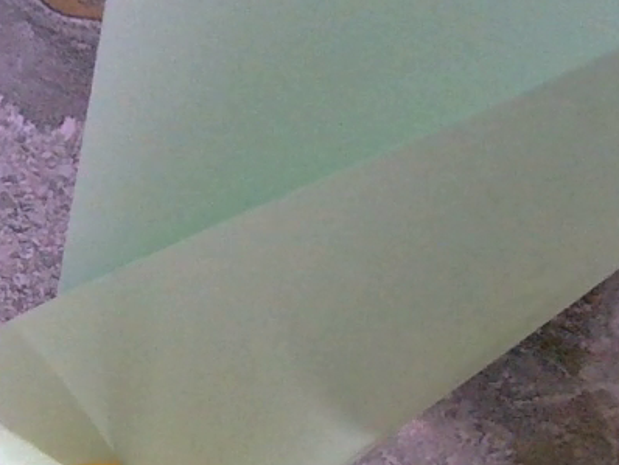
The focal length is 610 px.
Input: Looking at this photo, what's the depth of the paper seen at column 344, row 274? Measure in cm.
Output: The range from the camera to the paper seen at column 344, row 274 is 8.3cm.
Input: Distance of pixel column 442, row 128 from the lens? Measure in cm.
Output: The scene depth at pixel column 442, row 128 is 7.5cm.
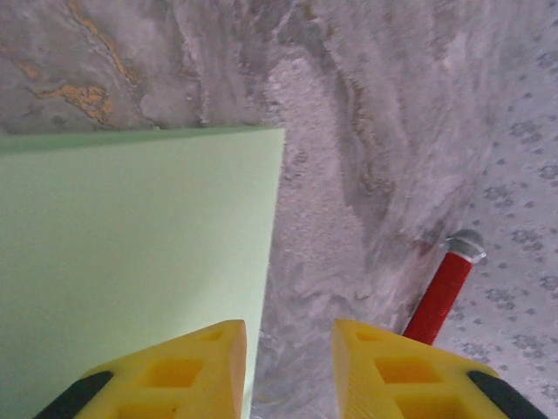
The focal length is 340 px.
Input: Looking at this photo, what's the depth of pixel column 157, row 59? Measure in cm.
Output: The range from the camera to pixel column 157, row 59 is 8.2cm.
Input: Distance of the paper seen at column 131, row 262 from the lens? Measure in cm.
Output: The scene depth at the paper seen at column 131, row 262 is 8.6cm.
